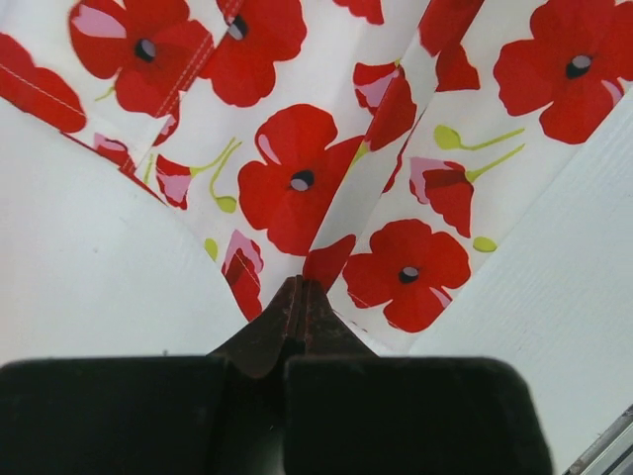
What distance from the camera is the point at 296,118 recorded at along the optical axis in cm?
18.6

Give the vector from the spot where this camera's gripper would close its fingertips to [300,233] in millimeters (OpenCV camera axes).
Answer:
(-4, -21, 51)

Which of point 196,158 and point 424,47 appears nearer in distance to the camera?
point 424,47

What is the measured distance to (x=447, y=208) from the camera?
192 mm

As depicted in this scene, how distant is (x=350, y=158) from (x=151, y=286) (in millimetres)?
137

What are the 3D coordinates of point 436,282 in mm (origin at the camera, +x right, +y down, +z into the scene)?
(62, 21, 205)

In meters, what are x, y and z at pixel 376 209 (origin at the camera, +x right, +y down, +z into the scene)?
(0.029, -0.017, 0.196)

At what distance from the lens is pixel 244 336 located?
0.290 feet

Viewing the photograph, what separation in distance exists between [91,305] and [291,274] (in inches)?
5.10

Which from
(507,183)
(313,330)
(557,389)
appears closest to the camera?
(313,330)

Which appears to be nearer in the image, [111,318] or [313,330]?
[313,330]

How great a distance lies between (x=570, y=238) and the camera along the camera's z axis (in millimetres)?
193

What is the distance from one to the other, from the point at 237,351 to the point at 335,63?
14.5 cm

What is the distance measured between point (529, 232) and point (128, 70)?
21.6 centimetres

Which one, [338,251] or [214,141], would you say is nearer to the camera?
[338,251]

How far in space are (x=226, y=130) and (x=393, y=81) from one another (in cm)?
8.3

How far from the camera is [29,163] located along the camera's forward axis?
21.3cm

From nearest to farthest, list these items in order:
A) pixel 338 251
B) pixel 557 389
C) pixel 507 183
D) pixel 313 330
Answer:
pixel 313 330 < pixel 338 251 < pixel 507 183 < pixel 557 389

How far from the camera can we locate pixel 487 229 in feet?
0.637

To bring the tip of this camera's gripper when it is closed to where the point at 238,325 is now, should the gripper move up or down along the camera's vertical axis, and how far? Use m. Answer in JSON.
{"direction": "down", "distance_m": 0.032}

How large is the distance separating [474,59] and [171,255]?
18.3 centimetres

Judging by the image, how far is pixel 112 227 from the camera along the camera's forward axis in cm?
21.8

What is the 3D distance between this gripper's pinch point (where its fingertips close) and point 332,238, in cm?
2.3

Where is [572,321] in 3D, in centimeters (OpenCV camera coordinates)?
(13.5, 4.2, 20.5)

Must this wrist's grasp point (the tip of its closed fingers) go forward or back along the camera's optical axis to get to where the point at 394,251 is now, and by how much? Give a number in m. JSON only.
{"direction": "forward", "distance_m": 0.053}

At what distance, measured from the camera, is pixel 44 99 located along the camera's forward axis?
0.199 m

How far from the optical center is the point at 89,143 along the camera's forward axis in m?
0.205
